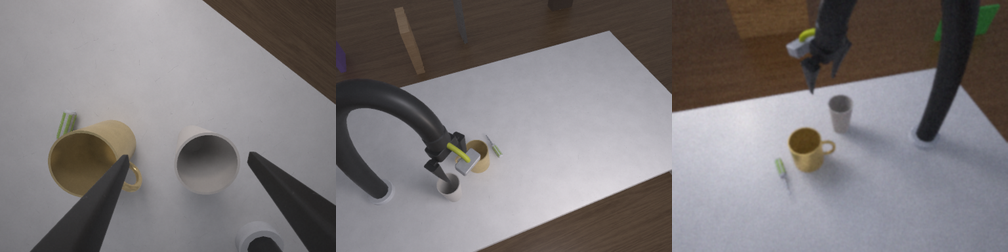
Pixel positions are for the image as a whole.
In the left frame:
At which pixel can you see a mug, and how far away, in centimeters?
(91, 156), 27.4 centimeters

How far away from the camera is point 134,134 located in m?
0.279

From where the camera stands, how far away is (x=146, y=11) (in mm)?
245

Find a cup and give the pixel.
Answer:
[205, 161]

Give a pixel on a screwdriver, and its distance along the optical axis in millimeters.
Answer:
(66, 123), 257 millimeters

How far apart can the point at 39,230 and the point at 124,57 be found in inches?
15.29

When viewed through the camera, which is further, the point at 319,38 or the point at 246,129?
the point at 319,38

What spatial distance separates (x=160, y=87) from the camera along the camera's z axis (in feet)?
0.870

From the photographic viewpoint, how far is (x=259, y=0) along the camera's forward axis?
3.460 feet

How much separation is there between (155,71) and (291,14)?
4.558ft

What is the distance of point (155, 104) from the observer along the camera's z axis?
0.270 m

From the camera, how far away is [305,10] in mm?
1065

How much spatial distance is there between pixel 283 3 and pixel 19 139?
1.598 m

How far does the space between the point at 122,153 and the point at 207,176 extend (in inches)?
4.64

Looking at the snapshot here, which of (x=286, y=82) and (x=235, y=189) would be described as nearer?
(x=286, y=82)

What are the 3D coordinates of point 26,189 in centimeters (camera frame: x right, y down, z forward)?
(-28.0, 12.6, 29.8)

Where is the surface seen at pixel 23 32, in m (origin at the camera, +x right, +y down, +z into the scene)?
(-0.239, -0.155, 0.250)

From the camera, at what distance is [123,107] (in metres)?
0.271

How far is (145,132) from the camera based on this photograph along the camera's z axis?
279 mm

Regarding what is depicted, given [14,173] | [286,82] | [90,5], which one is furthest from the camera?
[14,173]
